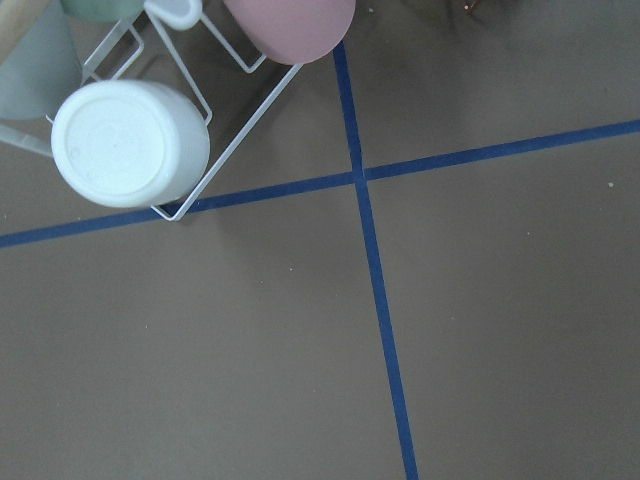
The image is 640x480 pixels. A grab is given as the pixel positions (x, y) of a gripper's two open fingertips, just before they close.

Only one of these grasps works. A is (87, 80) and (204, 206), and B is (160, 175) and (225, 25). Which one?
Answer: A

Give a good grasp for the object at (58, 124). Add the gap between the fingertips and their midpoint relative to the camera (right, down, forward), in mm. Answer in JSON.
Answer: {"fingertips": [[108, 225], [168, 74]], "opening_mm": 84, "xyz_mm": [-94, -48, 239]}

